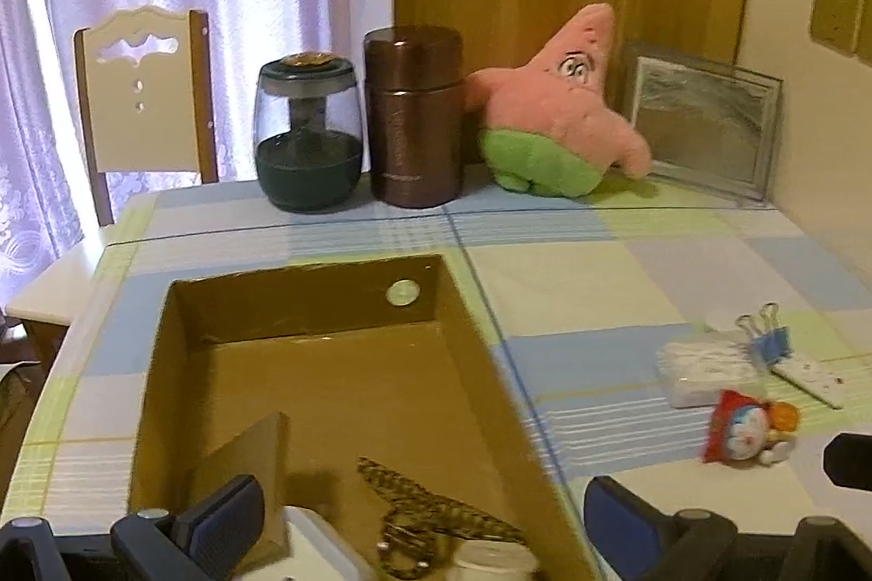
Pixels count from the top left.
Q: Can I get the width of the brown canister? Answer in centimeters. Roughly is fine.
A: 10 centimetres
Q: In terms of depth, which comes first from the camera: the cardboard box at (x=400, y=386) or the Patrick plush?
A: The cardboard box
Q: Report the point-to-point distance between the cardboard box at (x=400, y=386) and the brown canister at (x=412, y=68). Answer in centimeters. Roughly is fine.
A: 34 centimetres
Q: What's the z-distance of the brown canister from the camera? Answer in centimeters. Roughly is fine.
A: 55 centimetres
